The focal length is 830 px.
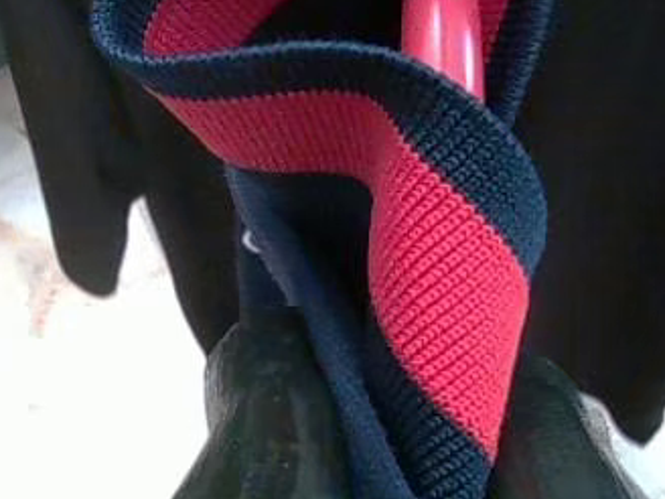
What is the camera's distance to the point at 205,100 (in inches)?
2.86

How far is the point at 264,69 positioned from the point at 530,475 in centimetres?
3.8

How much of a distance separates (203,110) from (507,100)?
2.8cm

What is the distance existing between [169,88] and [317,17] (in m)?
0.02

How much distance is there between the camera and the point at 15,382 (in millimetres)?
822

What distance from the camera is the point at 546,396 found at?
6.9 cm

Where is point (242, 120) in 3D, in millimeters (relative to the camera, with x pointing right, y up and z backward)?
(-8, 11, -73)

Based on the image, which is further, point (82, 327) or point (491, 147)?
point (82, 327)

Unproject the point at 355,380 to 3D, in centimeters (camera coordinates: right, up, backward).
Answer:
(0.2, -1.1, -6.8)

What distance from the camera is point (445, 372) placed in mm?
63

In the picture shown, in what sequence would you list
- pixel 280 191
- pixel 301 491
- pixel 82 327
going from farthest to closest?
pixel 82 327, pixel 280 191, pixel 301 491

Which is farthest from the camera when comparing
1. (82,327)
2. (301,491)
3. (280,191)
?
(82,327)

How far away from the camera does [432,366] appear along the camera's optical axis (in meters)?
0.06

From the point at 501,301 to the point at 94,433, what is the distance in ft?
2.56

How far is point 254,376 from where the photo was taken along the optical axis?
71mm

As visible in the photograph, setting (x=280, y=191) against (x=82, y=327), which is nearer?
(x=280, y=191)

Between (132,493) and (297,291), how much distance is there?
0.72 m

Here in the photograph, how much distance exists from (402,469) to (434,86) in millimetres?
30

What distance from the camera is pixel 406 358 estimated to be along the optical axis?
6.4 cm

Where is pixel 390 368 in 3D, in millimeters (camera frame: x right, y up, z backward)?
(5, -9, -65)

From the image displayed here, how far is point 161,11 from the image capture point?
0.248ft

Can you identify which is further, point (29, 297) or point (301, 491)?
point (29, 297)

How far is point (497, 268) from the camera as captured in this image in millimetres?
63
